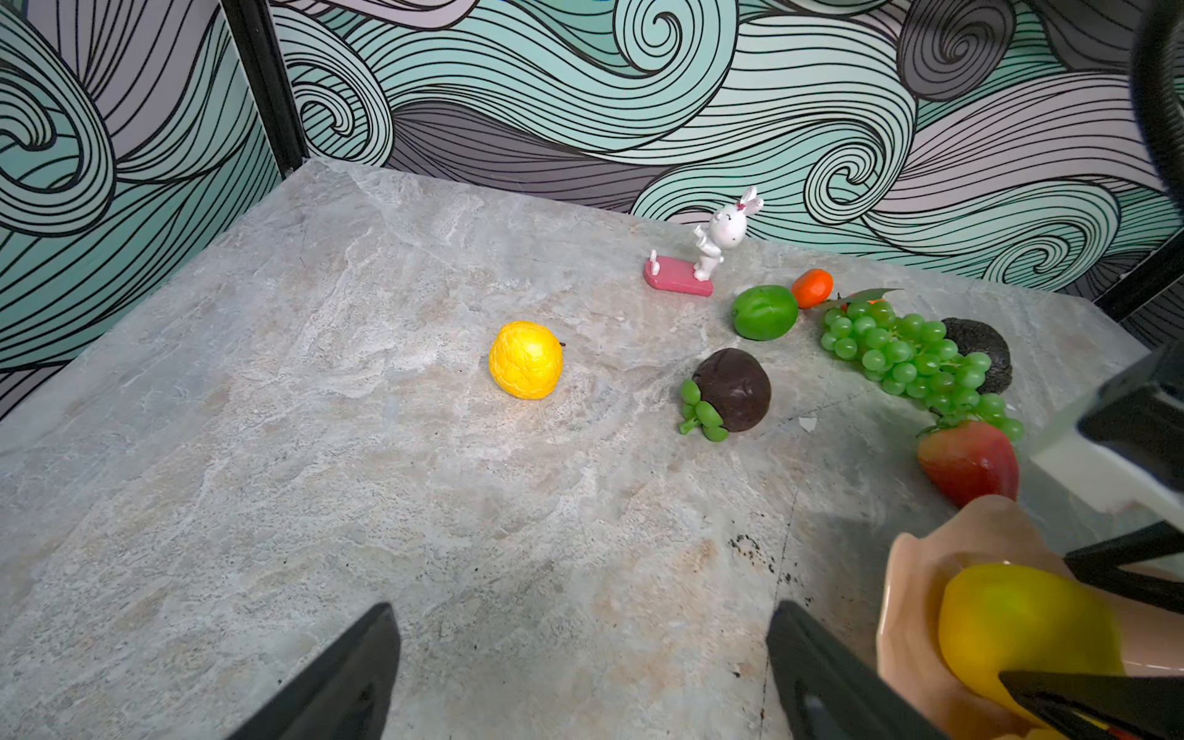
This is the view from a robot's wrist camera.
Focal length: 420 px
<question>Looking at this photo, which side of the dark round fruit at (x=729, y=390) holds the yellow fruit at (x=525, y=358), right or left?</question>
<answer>left</answer>
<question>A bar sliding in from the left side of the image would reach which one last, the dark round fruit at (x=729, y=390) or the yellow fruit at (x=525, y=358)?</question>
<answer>the dark round fruit</answer>
